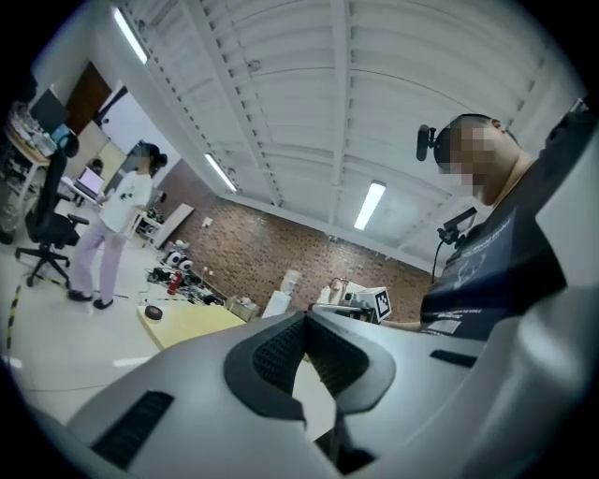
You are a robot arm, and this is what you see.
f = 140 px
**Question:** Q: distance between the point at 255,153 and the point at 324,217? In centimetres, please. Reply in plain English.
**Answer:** Measured point to point, the point at 255,153 and the point at 324,217 are 214.1 centimetres apart.

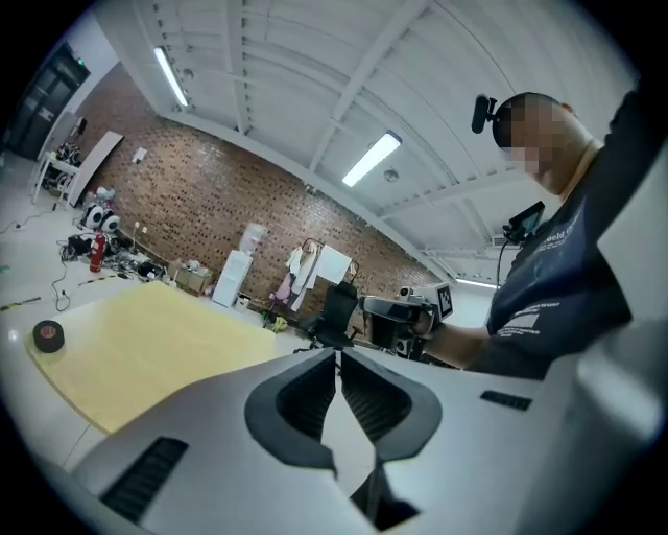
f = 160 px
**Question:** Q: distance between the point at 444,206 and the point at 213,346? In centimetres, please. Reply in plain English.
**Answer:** Measured point to point, the point at 444,206 and the point at 213,346 are 312.3 centimetres apart.

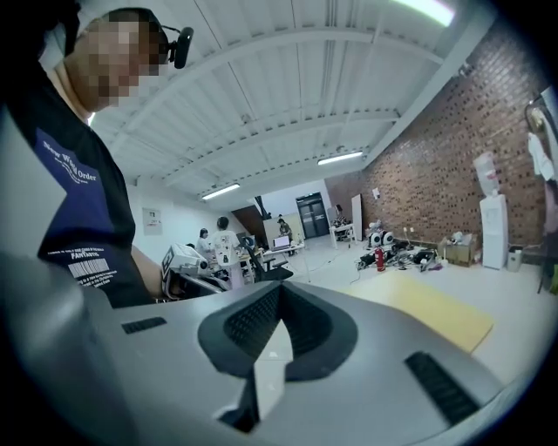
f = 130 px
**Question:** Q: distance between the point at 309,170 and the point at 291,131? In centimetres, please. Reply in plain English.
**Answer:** Measured point to point, the point at 309,170 and the point at 291,131 are 212.8 centimetres apart.

